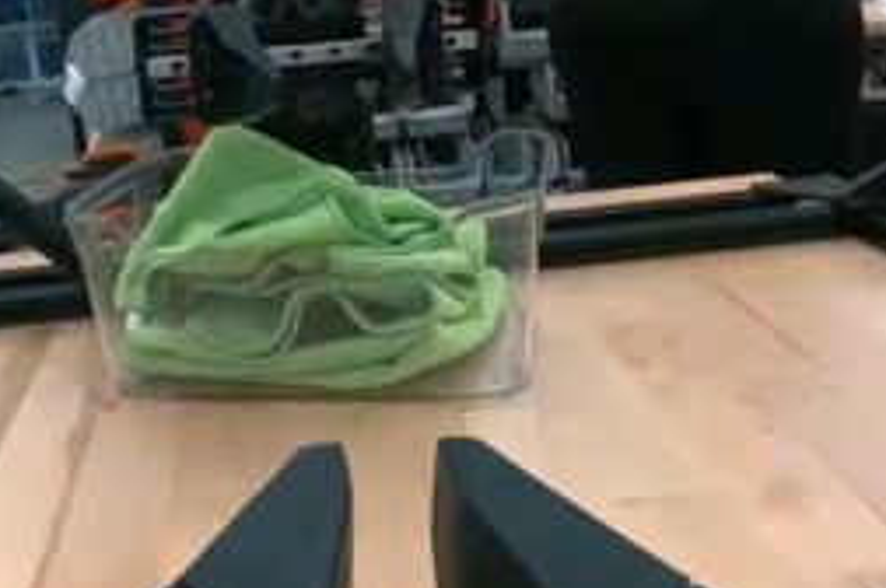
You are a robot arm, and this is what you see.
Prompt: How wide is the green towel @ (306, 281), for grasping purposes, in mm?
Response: 112

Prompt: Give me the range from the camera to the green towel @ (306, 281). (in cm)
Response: 58.8

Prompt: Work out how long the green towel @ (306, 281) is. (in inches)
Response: 6.9

